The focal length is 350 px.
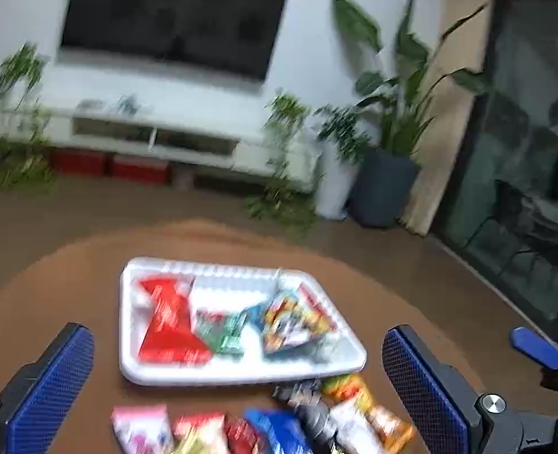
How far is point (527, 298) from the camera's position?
2233mm

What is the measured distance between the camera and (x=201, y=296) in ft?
1.531

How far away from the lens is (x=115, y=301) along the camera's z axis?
0.401 metres

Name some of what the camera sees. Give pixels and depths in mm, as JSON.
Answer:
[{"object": "blue cartoon packet", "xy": [291, 321], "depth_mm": 430}, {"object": "red packet", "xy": [166, 327], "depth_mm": 358}, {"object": "white tray", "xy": [135, 369], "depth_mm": 285}, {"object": "green packet", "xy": [226, 338], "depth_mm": 405}, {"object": "brown round table", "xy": [32, 312], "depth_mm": 327}, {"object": "orange packet", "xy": [368, 401], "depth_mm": 351}]

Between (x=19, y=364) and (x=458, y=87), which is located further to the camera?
(x=458, y=87)

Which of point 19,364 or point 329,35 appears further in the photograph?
point 329,35

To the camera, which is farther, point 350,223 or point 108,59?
point 350,223

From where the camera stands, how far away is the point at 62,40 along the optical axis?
58.64 inches

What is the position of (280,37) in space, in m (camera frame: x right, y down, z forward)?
(0.033, -1.160, 1.966)

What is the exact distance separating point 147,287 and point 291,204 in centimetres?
175.8

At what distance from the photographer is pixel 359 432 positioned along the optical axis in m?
0.295

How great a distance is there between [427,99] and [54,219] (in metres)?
2.412

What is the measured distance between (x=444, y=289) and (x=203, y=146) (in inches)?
65.65

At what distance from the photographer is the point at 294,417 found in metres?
0.305

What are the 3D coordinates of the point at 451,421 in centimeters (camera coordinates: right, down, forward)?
(4.1, 4.4, 6.6)

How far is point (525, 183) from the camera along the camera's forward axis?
8.054ft

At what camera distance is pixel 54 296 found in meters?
0.365

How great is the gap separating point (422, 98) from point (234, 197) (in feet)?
4.884
